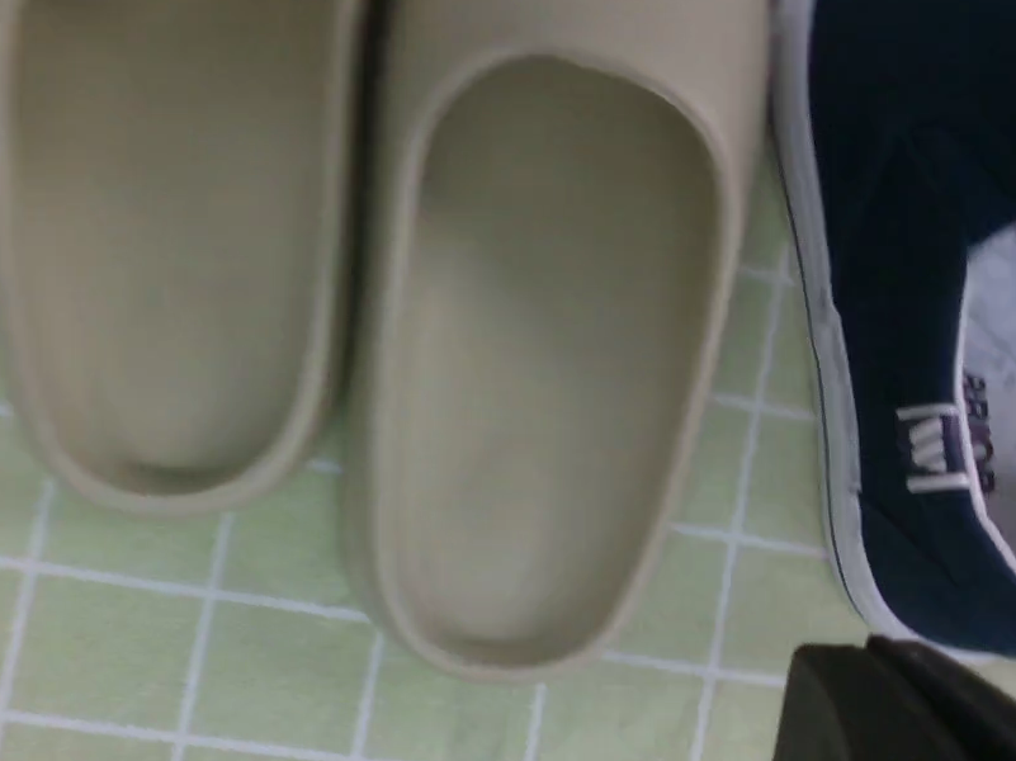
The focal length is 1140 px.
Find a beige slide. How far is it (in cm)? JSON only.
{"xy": [566, 151], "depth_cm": 31.0}
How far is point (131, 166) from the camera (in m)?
0.301
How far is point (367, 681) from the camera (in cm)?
31.2
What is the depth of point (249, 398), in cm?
29.2
